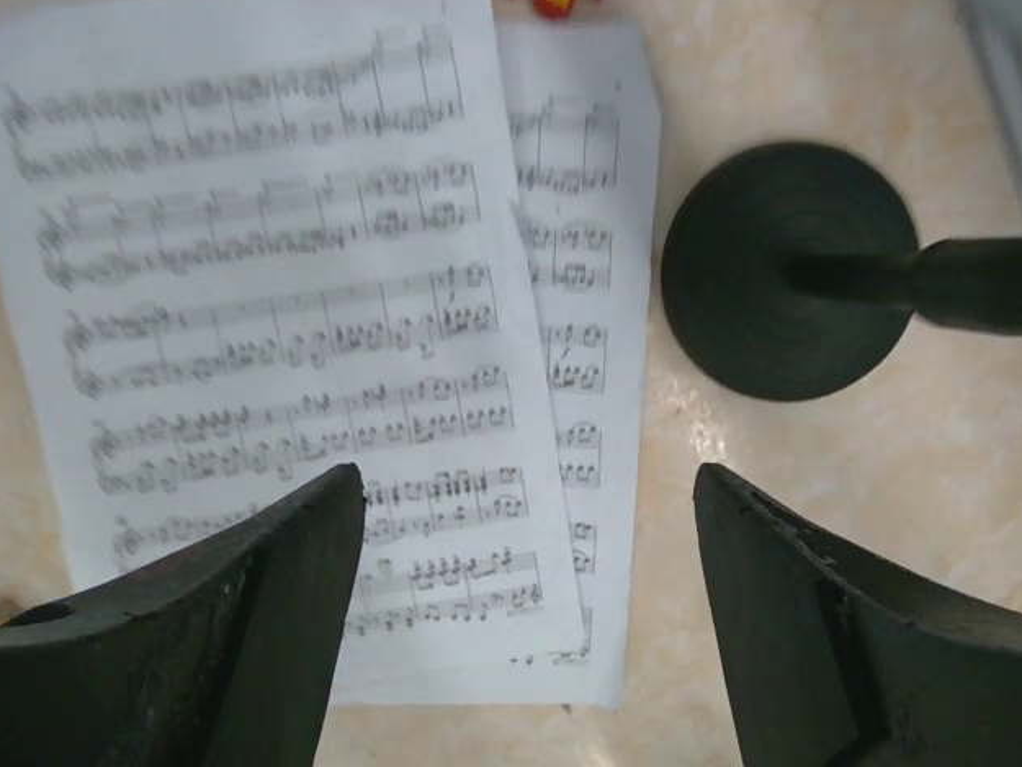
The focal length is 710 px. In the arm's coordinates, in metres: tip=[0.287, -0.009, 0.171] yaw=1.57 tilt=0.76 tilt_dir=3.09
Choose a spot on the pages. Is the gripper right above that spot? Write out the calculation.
Pages: at (262, 309)
Where the gripper would land: (515, 388)
Gap right in the image: about -0.104 m
Gap up in the image: about 0.033 m
Image right, in the arm's axes = (cos(yaw), sin(yaw)) = (cos(1.57), sin(1.57)) = (0.001, 1.000)
Image up, in the arm's axes = (-sin(yaw), cos(yaw)) = (-1.000, 0.001)
Move = gap right * image right + gap up * image up = -0.104 * (0.001, 1.000) + 0.033 * (-1.000, 0.001) = (-0.033, -0.104) m
New position = tip + move = (0.287, -0.009) + (-0.033, -0.104) = (0.254, -0.113) m
Distance to move = sqrt((-0.033)^2 + (-0.104)^2) = 0.109 m
Lined up (within 0.02 m)? 0.109 >= 0.02, so no
